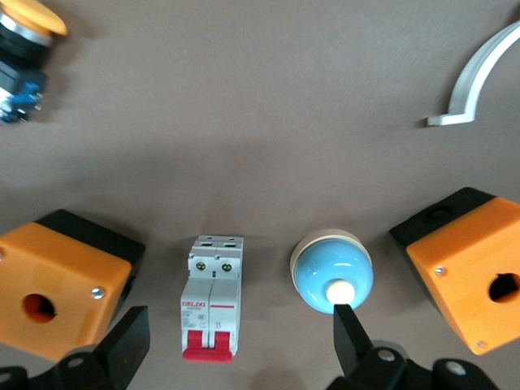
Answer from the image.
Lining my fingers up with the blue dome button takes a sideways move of 6.1 cm to the right.
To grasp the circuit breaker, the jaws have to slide left.
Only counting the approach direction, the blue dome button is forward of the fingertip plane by 5.7 cm.
